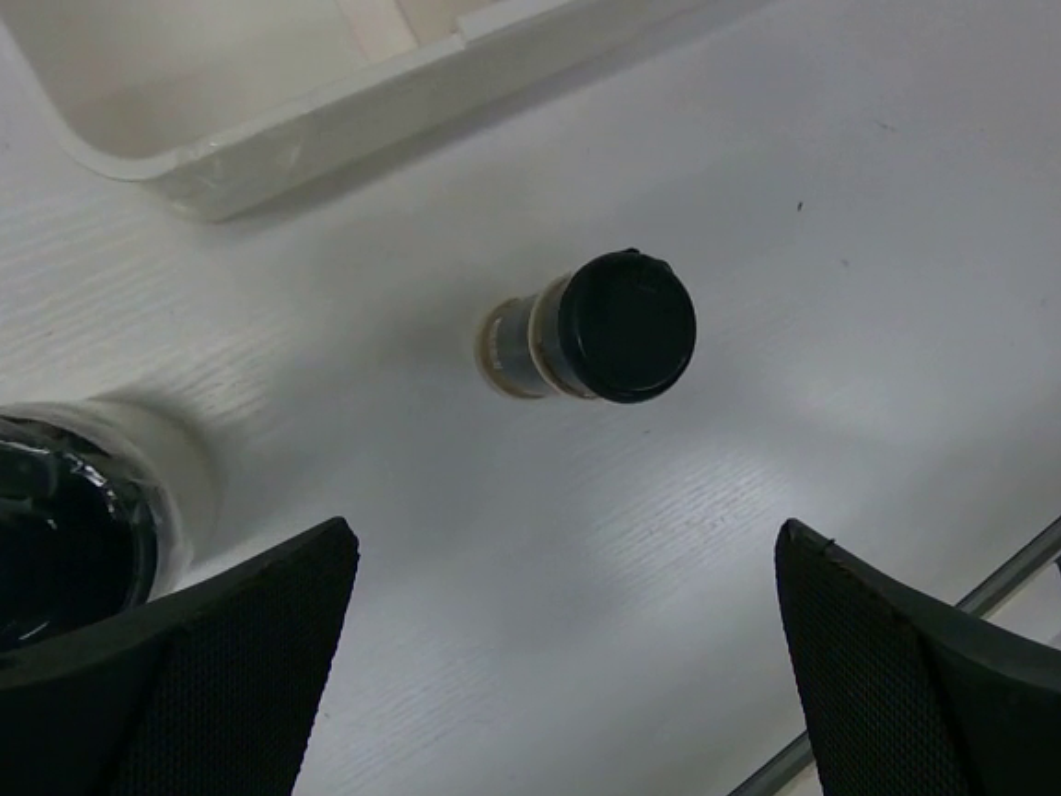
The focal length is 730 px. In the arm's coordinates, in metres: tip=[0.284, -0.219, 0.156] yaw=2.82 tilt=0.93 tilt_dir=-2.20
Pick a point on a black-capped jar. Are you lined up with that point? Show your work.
Black-capped jar: pixel (608, 332)
Spot straight below the gripper: (432, 486)
Error right in the image ≈ 0.028 m
Error up in the image ≈ 0.047 m
Image right, in the arm's axes = (cos(yaw), sin(yaw)) = (cos(2.82), sin(2.82)) = (-0.949, 0.316)
Image up, in the arm's axes = (-sin(yaw), cos(yaw)) = (-0.316, -0.949)
Move = error right × image right + error up × image up = 0.028 × (-0.949, 0.316) + 0.047 × (-0.316, -0.949) = (-0.041, -0.036) m
Goal = tip + move = (0.284, -0.219) + (-0.041, -0.036) = (0.243, -0.255) m
Length of the move = √((-0.041)² + (-0.036)²) = 0.055 m
Lined up (within 0.02 m)? 0.055 ≥ 0.02, so no
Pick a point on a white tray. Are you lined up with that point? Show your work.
White tray: pixel (210, 102)
Spot straight below the gripper: (432, 486)
Error right in the image ≈ -0.078 m
Error up in the image ≈ 0.132 m
Image right, in the arm's axes = (cos(yaw), sin(yaw)) = (cos(2.82), sin(2.82)) = (-0.949, 0.316)
Image up, in the arm's axes = (-sin(yaw), cos(yaw)) = (-0.316, -0.949)
Move = error right × image right + error up × image up = -0.078 × (-0.949, 0.316) + 0.132 × (-0.316, -0.949) = (0.032, -0.150) m
Goal = tip + move = (0.284, -0.219) + (0.032, -0.150) = (0.316, -0.369) m
Length of the move = √(0.032² + (-0.150)²) = 0.153 m
Lined up (within 0.02 m)? 0.153 ≥ 0.02, so no
